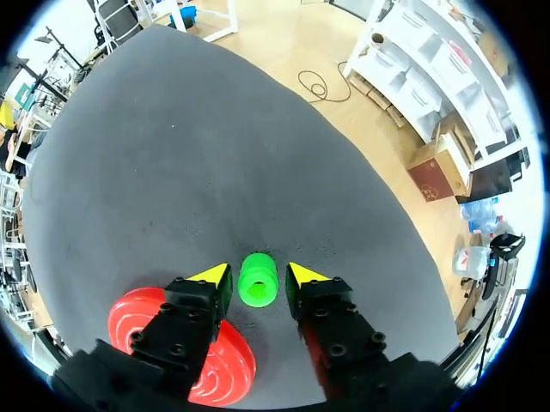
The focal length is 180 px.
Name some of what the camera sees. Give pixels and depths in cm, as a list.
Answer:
- green cylinder (259, 278): 9.8 cm

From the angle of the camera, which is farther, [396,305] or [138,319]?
[396,305]

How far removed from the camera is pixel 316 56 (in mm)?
1054

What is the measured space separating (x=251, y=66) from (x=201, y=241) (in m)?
0.20

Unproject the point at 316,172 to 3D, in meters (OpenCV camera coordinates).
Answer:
(0.045, -0.024, 0.153)

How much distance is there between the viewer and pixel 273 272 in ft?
0.34

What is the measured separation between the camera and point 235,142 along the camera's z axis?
0.513 feet

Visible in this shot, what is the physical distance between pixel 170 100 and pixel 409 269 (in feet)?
1.07

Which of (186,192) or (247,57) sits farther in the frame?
(247,57)

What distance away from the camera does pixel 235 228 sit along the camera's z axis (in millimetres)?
147

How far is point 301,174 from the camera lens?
0.15 metres

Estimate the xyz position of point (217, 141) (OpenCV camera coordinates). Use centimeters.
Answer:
(-4.3, -5.4, 15.7)

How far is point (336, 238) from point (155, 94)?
0.26 metres

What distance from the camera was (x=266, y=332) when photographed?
134 mm

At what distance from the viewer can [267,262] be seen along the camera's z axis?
115 mm

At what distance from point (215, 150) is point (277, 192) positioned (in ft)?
0.22

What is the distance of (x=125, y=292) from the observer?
0.443ft

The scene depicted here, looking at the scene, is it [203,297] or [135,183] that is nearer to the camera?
[203,297]
